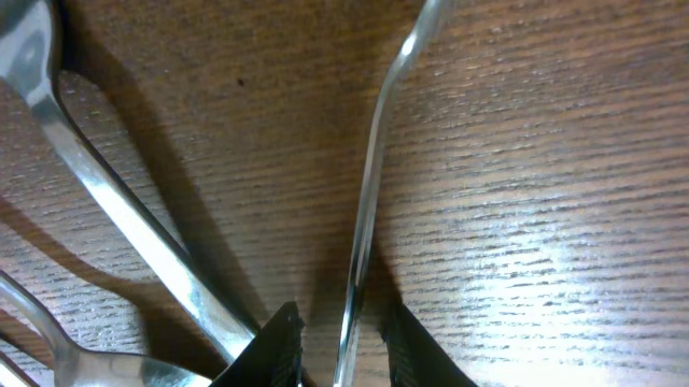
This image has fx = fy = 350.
[request] In this wrist-cam shot, is the spoon at pixel (87, 367) on the left or the right side of the fingers?
[reply] left
[request] wrist view, how much up or down to line the jaws with the spoon at pixel (87, 367)? Answer in inches. Round it. Write numbers in words.
[reply] one inch down
